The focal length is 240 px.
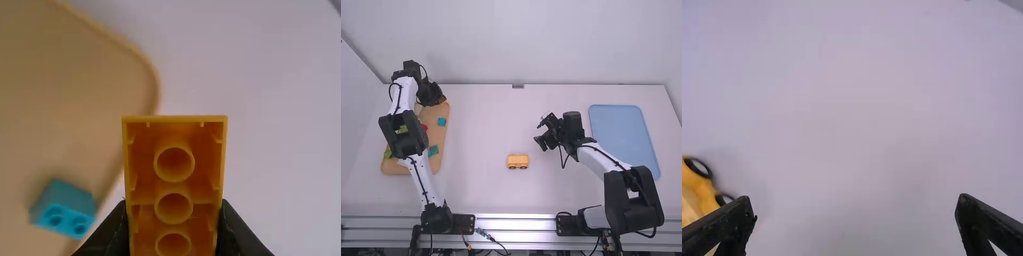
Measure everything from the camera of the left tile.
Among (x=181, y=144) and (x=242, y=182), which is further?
(x=242, y=182)

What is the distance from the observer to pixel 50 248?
0.186 metres

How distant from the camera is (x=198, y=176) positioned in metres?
0.085

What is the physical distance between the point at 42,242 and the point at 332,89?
301 millimetres

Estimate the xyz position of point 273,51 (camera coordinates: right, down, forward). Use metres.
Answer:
(0.089, -0.066, 0.210)

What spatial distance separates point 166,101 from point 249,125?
0.281 ft

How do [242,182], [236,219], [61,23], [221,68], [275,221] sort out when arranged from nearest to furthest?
[236,219] < [61,23] < [221,68] < [242,182] < [275,221]

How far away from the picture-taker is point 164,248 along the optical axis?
0.083 metres

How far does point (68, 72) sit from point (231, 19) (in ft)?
0.414

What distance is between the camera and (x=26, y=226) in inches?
6.82

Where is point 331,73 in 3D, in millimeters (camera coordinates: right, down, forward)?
(161, -55, 244)

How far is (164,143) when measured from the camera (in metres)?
0.076

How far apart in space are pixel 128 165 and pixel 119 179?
12.0 cm

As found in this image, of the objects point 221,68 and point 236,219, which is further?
point 221,68

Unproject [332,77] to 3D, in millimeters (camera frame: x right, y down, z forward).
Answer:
(164, -52, 246)

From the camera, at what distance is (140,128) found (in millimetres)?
79

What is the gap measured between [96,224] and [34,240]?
0.045 m

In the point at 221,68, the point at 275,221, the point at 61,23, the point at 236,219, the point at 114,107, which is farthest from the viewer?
the point at 275,221

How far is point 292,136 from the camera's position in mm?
250

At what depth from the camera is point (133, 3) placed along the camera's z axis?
158mm

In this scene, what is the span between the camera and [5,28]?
0.134 metres

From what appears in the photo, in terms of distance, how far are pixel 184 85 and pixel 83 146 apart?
8.7 centimetres

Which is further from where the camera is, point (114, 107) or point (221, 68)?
point (221, 68)
